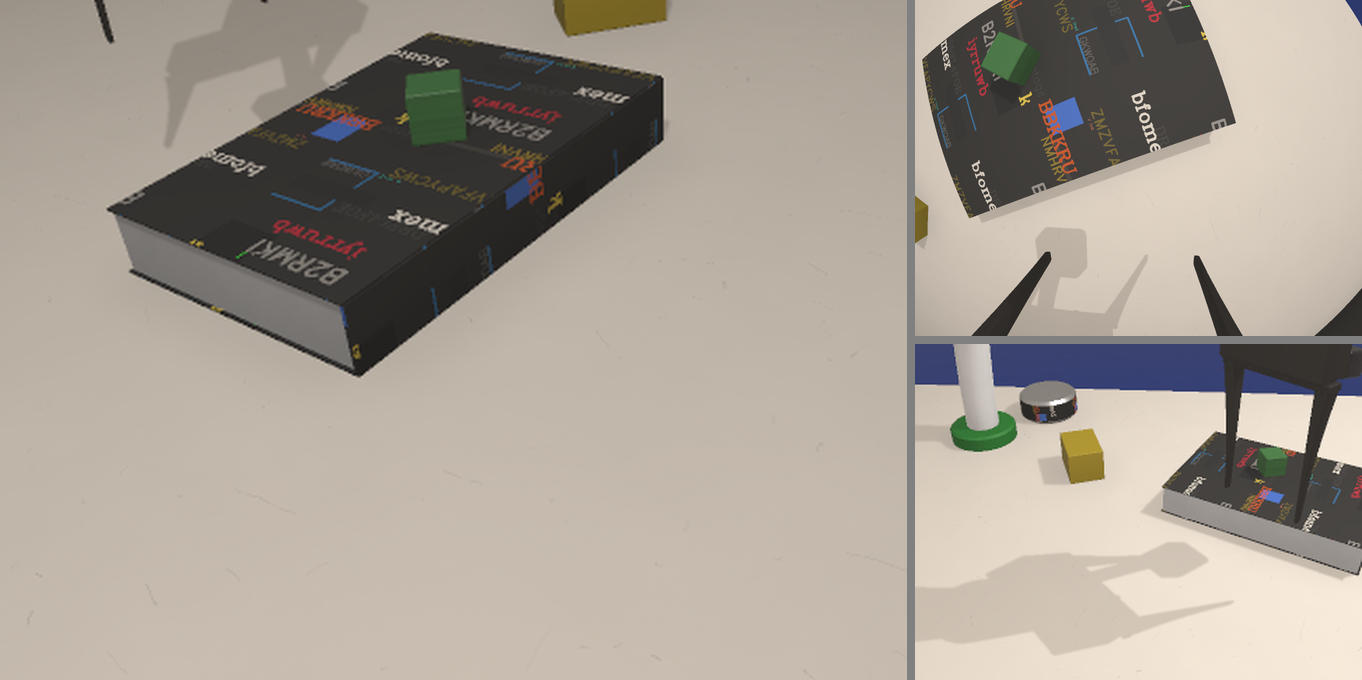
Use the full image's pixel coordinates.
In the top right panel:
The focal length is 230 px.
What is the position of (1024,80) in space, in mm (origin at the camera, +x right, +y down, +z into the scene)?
(-75, -58, 136)

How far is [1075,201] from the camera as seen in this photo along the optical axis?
19.2 cm

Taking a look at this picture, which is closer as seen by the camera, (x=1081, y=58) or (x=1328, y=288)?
(x=1081, y=58)

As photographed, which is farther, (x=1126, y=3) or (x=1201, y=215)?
(x=1201, y=215)

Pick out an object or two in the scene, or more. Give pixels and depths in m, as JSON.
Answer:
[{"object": "block", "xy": [1011, 59], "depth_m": 0.113}, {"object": "book", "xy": [1075, 92], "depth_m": 0.143}]

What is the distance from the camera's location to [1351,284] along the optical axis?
0.776ft

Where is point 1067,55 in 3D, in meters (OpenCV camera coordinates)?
(-0.047, -0.074, 0.137)

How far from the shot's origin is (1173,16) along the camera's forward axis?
0.440ft

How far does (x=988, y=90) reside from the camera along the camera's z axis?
13.9cm

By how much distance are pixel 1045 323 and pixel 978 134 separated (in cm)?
22.4

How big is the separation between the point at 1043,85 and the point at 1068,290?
0.194 m

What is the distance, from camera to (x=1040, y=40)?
0.134 m

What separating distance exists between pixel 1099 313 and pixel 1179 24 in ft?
0.899

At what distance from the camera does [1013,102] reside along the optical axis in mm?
142

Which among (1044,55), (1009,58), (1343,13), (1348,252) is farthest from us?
(1348,252)

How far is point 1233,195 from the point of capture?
196 millimetres

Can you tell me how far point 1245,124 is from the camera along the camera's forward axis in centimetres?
18.4

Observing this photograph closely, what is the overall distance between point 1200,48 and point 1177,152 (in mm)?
83
